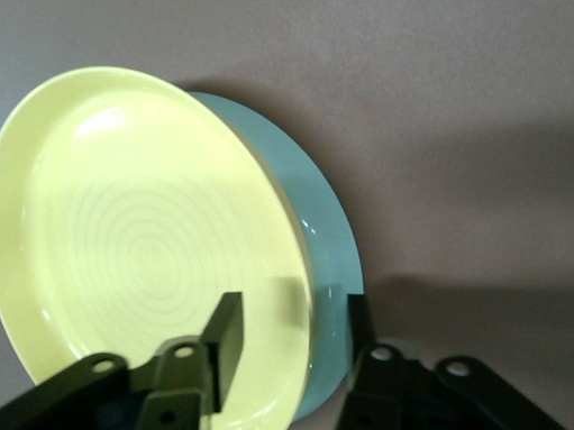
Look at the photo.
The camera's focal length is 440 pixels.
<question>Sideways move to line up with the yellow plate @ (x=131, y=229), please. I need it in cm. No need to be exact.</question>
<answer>My estimate is 9 centimetres to the left.</answer>
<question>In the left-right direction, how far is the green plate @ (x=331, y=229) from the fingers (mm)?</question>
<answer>14 millimetres to the right or so.</answer>
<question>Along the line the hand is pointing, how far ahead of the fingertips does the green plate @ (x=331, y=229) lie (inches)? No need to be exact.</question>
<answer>I'd say 1 inch.</answer>
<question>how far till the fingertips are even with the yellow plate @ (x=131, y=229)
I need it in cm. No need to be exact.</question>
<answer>The yellow plate @ (x=131, y=229): 6 centimetres.</answer>
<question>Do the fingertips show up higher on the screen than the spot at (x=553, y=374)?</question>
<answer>Yes.</answer>
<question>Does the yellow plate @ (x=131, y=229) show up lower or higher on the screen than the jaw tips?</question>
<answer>In the camera image, the yellow plate @ (x=131, y=229) appears higher than the jaw tips.</answer>
